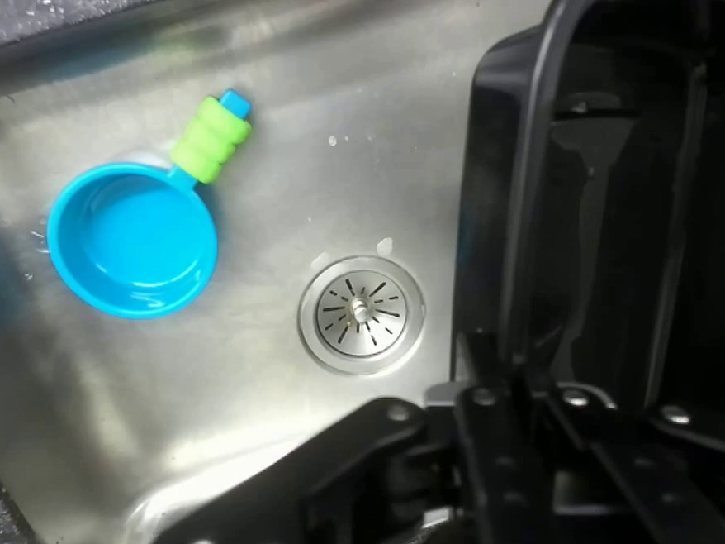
[request] The steel sink at (259, 346) is the destination. Which way should the bowl at (135, 243) be pushed: left or right?
[A] left
[B] right
[reply] [B] right
[request] Is the green handle less than 7 centimeters wide?
[A] Yes
[B] No
[reply] [A] Yes
[request] Keeping the camera still, which direction would the green handle have to move to be centred left-to-right in the image? Choose left or right.
[A] left
[B] right
[reply] [B] right
[request] Judging by the image, which way, down or up, should the steel sink at (259, 346) go to reach the bowl at (135, 243)?
[A] down
[B] up
[reply] [B] up
[request] vertically in the picture, does the bowl at (135, 243) go down or up to reach the green handle?
[A] down
[B] up
[reply] [B] up
